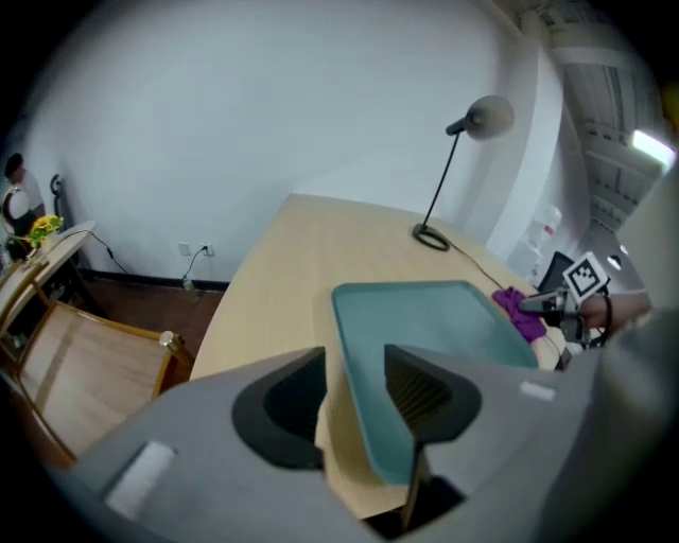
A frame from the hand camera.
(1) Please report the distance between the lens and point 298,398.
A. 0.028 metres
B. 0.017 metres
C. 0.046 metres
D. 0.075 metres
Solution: D.
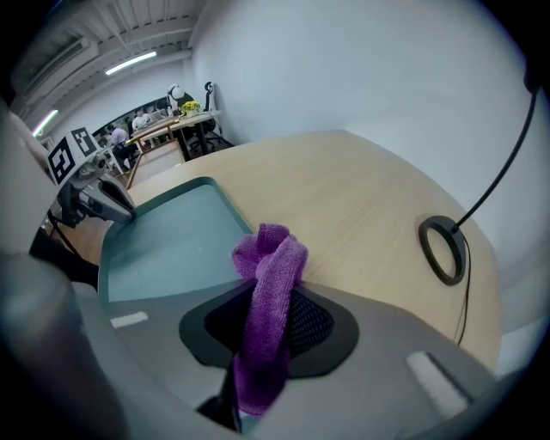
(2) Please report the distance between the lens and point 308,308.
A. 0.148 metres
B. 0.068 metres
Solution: B.
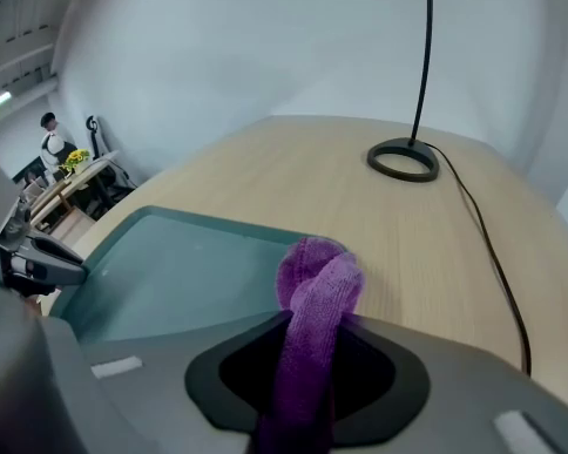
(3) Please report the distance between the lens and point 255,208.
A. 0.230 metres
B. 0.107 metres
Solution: A.
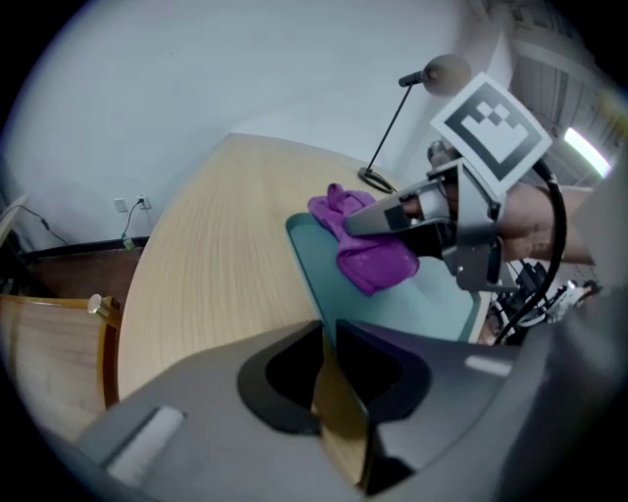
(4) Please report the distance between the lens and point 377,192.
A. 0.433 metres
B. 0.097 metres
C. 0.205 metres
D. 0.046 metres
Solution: A.
